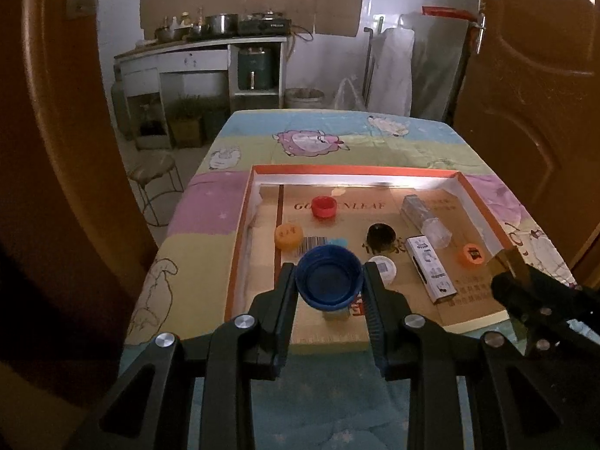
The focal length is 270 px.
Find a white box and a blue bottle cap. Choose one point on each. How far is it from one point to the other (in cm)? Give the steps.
White box: pixel (432, 274), depth ~ 24.0 cm
Blue bottle cap: pixel (328, 276), depth ~ 11.7 cm
Difference in the image plane ~ 10.6 cm
Depth difference = 24.0 - 11.7 = 12.3 cm
Distance = sqrt(difference in the image plane**2 + depth difference**2) = sqrt(10.6**2 + 12.3**2) = 16.2 cm
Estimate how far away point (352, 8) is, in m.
1.61
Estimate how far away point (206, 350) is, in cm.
6.4
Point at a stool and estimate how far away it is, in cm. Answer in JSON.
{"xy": [153, 176], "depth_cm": 96.6}
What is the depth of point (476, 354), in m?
0.06
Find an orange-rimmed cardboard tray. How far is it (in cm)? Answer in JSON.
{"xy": [242, 228], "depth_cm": 25.7}
